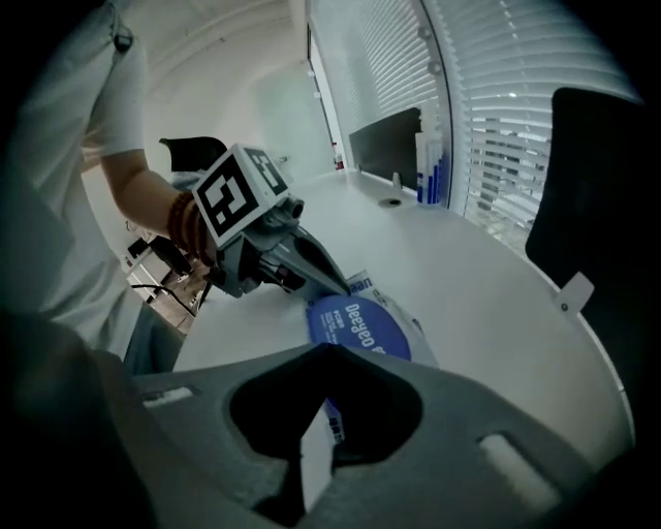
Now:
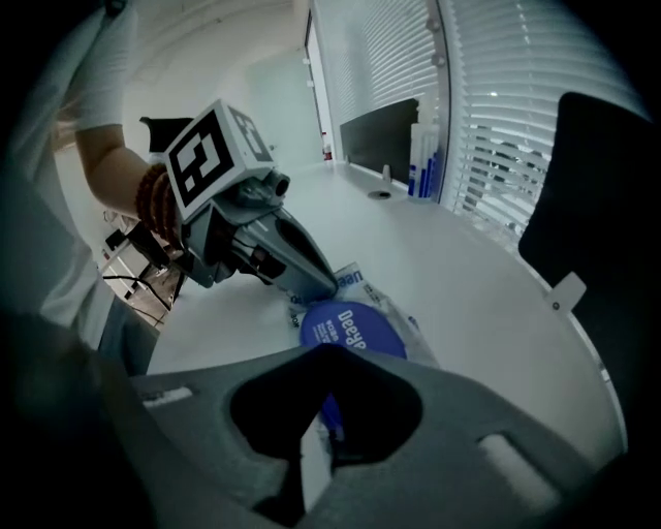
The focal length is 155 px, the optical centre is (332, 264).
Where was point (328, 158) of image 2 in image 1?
[340, 167]
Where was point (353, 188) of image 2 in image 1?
[365, 197]
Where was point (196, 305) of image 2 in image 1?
[222, 309]
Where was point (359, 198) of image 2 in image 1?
[371, 208]
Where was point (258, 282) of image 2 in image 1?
[279, 289]
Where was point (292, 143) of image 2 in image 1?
[305, 153]
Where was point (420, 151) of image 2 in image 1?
[426, 159]
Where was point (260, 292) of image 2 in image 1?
[280, 297]
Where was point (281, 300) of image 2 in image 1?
[299, 304]
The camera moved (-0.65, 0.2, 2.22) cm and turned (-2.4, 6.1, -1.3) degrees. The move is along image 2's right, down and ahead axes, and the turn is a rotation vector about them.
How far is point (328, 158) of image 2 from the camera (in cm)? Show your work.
Match in image 1: (340, 167)
Lens distortion: too large to triangulate
Depth ≈ 90.1 cm
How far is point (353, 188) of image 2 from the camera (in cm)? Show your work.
Match in image 1: (365, 197)
Lens distortion: small
Without the rotation = (365, 197) rotated by (2.4, -6.1, 1.3) degrees = (350, 191)
Shift in x = 350 − 353 = -3 px, too small to triangulate
Depth ≈ 46.6 cm
